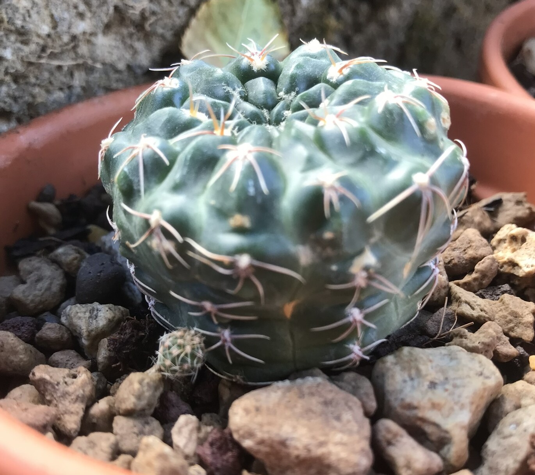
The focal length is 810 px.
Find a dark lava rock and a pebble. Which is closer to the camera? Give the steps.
Dark lava rock: at (99, 280), depth: about 13.8 cm
Pebble: at (437, 396), depth: about 10.8 cm
Depths: 10.8 < 13.8
Answer: pebble
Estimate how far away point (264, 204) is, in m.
0.097
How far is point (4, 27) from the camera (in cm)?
14.3
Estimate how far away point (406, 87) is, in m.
0.113
